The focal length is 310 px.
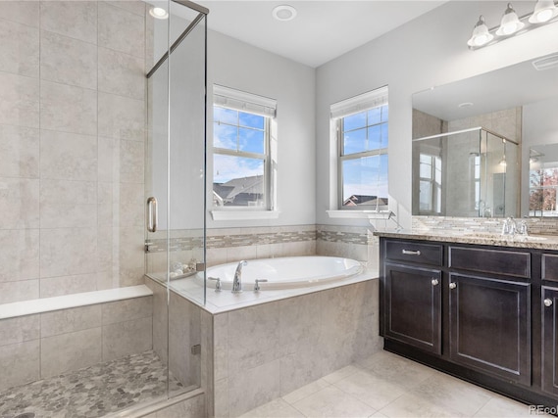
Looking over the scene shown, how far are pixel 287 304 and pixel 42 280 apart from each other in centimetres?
164

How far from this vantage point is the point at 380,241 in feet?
8.12

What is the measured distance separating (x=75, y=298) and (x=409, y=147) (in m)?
2.84

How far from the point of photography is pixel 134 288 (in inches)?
91.5

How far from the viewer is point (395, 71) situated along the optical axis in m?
2.85

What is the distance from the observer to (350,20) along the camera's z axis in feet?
8.88

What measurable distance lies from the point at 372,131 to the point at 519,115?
128 cm

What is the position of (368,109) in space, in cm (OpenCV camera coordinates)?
(89, -100, 313)

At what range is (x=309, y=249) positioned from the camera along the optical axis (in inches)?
139

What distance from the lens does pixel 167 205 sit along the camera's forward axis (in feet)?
6.65

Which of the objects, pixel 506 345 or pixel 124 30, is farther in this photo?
pixel 124 30

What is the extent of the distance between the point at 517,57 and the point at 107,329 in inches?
131

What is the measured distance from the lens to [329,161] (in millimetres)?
3470

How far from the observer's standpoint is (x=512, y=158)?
7.03ft

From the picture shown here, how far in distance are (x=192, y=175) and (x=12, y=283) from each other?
1.35 m

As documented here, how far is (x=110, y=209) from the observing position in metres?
2.34

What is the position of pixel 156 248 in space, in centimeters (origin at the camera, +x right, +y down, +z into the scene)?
(-86, 27, 220)

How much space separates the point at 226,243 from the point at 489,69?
8.18 ft

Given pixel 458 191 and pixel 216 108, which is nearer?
pixel 458 191

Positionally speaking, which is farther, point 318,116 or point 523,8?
point 318,116

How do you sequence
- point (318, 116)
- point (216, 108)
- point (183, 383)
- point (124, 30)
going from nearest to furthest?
point (183, 383), point (124, 30), point (216, 108), point (318, 116)

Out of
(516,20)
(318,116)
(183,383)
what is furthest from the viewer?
(318,116)

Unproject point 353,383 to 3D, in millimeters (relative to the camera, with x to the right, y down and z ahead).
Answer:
(469, 1100, 1982)
